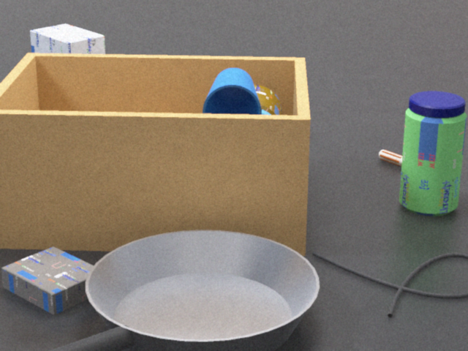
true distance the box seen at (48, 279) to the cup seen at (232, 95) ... 353mm
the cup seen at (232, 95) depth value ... 1266mm
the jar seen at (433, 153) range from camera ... 1246mm
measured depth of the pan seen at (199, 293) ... 1082mm
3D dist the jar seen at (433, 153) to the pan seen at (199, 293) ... 366mm
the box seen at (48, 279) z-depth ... 1064mm
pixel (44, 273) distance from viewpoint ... 1077mm
